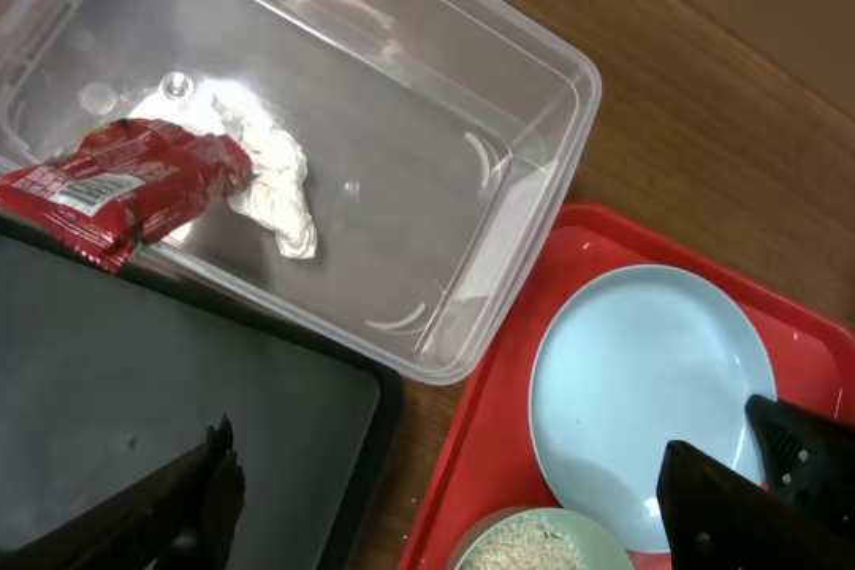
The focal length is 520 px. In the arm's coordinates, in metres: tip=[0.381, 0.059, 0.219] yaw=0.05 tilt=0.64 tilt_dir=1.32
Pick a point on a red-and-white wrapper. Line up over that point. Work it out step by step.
Red-and-white wrapper: pixel (119, 182)
Where the gripper would land: (367, 396)
Offset right in the picture ≈ -0.110 m
Offset up in the picture ≈ 0.091 m
Picture right, in the arm's axes = (cos(yaw), sin(yaw)) = (cos(0.05), sin(0.05)) = (0.999, 0.050)
Picture up, in the arm's axes = (-sin(yaw), cos(yaw)) = (-0.050, 0.999)
Move = offset right × picture right + offset up × picture up = -0.110 × (0.999, 0.050) + 0.091 × (-0.050, 0.999) = (-0.114, 0.085) m
Goal = tip + move = (0.381, 0.059) + (-0.114, 0.085) = (0.267, 0.144) m
Length of the move = √((-0.114)² + 0.085²) = 0.142 m
Lined up already (within 0.02 m)? 0.142 ≥ 0.02, so no
